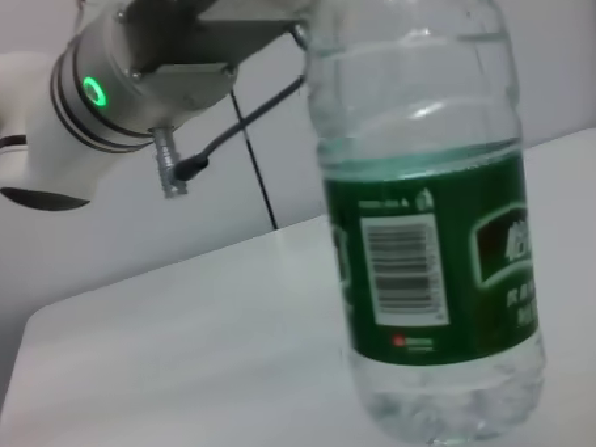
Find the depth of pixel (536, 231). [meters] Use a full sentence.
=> Pixel (536, 231) lies at roughly 0.627 m from the camera.
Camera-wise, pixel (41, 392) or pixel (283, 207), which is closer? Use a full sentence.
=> Between pixel (283, 207) and pixel (41, 392), the nearer to the camera turns out to be pixel (41, 392).
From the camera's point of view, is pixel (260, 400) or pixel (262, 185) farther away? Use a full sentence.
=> Comparing pixel (262, 185) with pixel (260, 400), the object at greater depth is pixel (262, 185).
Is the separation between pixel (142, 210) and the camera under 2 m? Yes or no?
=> Yes
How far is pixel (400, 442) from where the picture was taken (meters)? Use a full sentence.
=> The estimated depth of pixel (400, 442) from the camera is 0.432 m.
